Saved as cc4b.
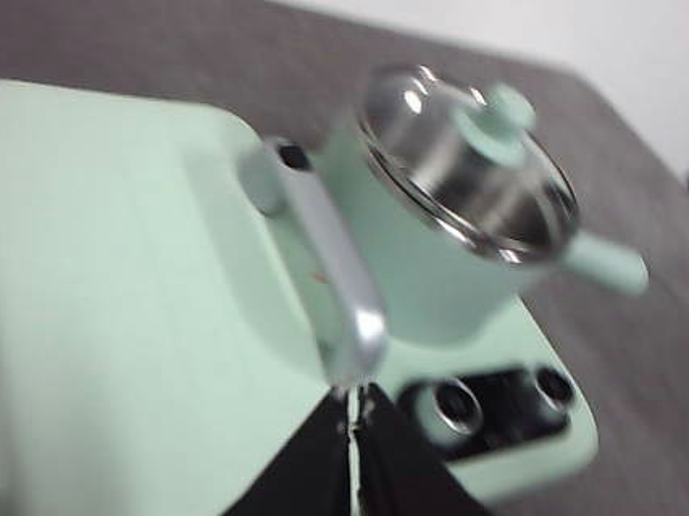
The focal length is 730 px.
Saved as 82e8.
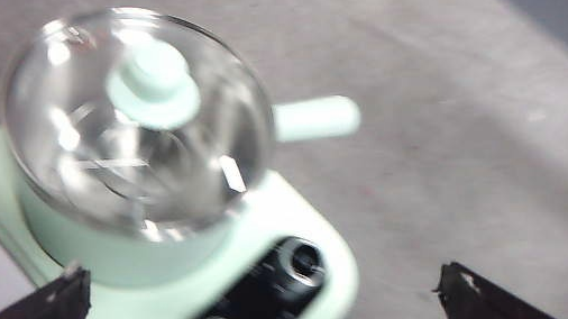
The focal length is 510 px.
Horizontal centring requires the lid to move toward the right.
